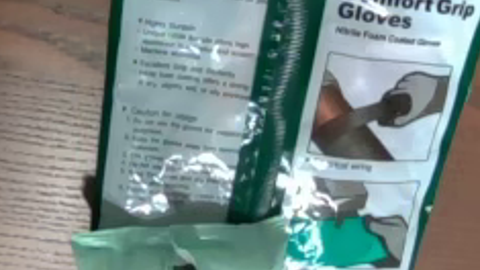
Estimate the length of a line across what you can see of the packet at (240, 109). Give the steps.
Actual span ~ 13.3 cm
Endpoints: (107, 88), (448, 143)
Apparent span = sqrt((448 - 107)**2 + (143 - 88)**2) = 345 px
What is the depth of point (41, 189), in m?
0.273
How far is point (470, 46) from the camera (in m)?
0.245
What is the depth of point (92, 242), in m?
0.256
